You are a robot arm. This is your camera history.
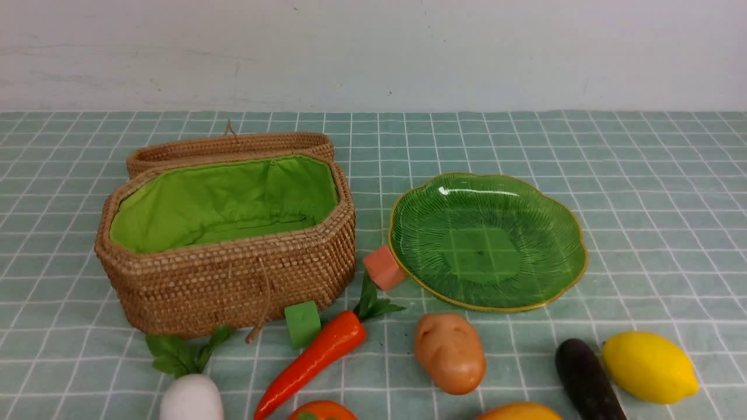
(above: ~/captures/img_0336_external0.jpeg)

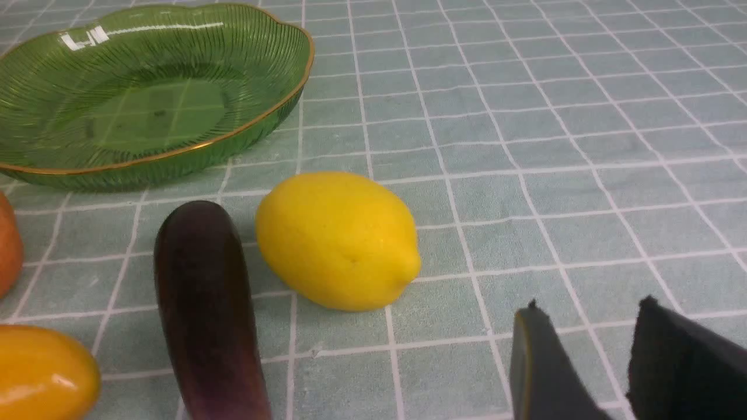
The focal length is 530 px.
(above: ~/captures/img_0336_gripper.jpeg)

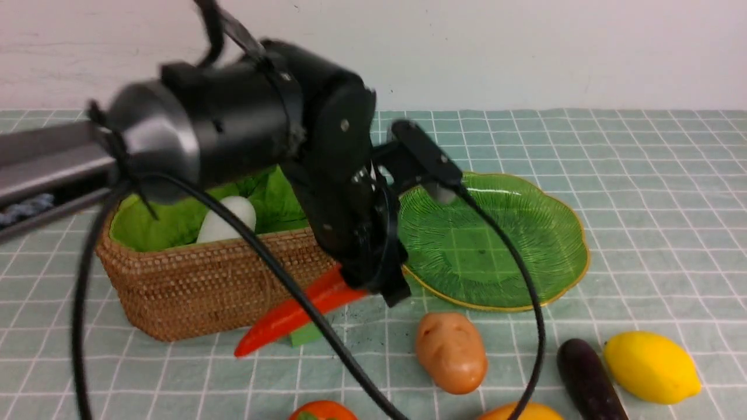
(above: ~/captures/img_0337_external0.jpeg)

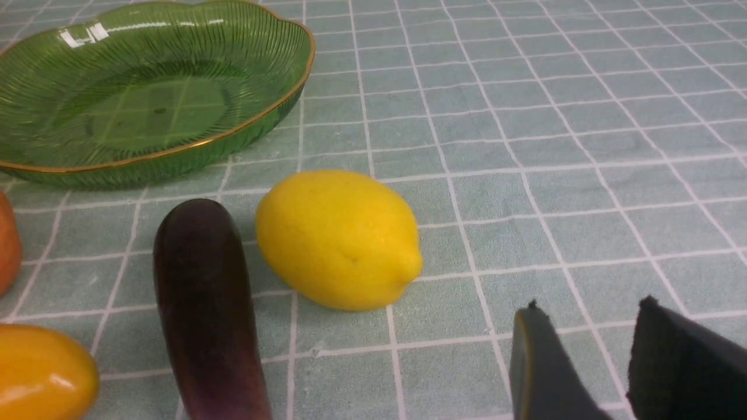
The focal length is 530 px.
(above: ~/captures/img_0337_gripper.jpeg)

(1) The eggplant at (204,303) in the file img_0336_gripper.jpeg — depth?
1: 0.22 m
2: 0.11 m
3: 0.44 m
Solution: 1: 0.22 m
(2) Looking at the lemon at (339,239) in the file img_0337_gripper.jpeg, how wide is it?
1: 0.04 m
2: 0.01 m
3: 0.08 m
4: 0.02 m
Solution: 3: 0.08 m
